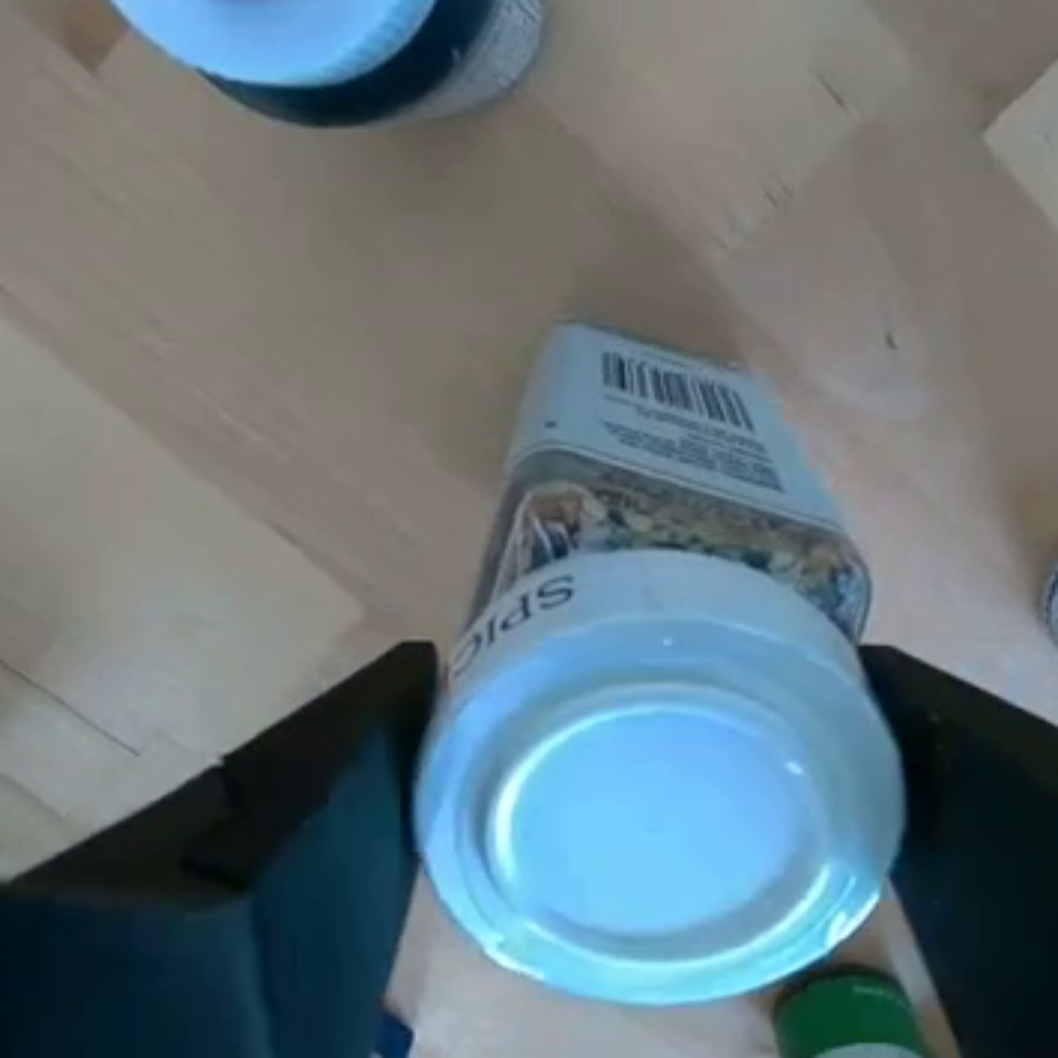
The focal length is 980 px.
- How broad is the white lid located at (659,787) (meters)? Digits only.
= 0.042
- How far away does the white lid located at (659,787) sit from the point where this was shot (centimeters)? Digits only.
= 8.4
